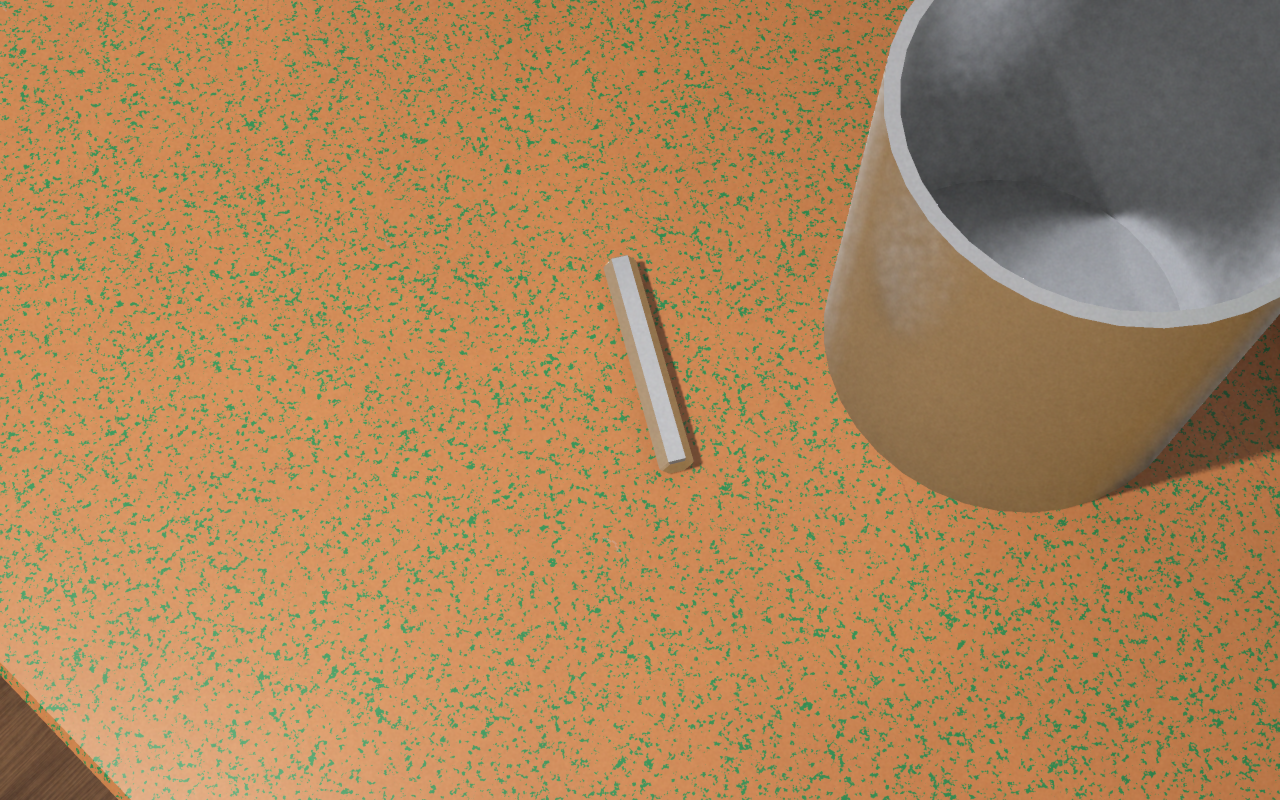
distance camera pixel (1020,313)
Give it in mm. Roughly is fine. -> 276 mm
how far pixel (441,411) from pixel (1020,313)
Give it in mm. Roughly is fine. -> 146 mm
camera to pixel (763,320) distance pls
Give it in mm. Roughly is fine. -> 376 mm
